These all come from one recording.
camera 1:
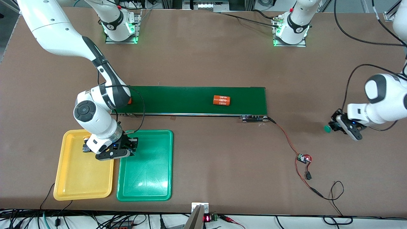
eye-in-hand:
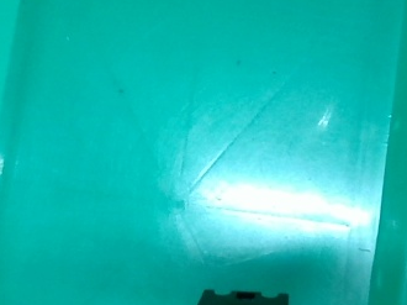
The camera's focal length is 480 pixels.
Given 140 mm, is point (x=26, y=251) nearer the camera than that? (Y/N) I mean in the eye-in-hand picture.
N.
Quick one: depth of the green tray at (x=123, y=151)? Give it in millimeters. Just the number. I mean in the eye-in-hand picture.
265
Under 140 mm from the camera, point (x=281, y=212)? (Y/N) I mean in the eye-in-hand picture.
N.
